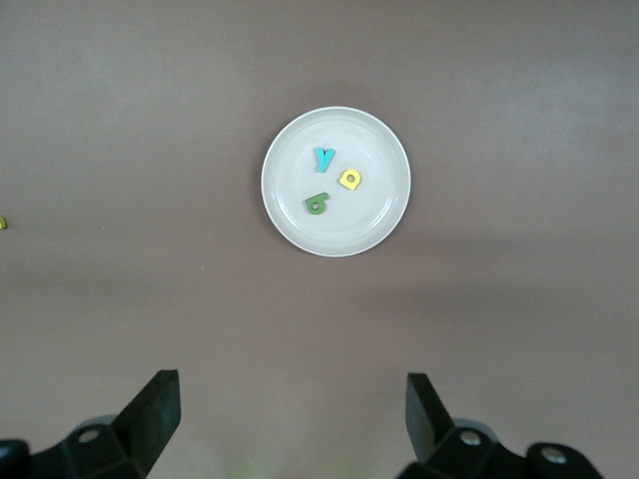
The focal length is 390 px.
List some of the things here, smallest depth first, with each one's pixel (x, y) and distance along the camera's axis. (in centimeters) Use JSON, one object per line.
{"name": "white plate", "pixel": [347, 154], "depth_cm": 52.3}
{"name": "yellow letter", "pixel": [350, 179], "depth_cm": 53.1}

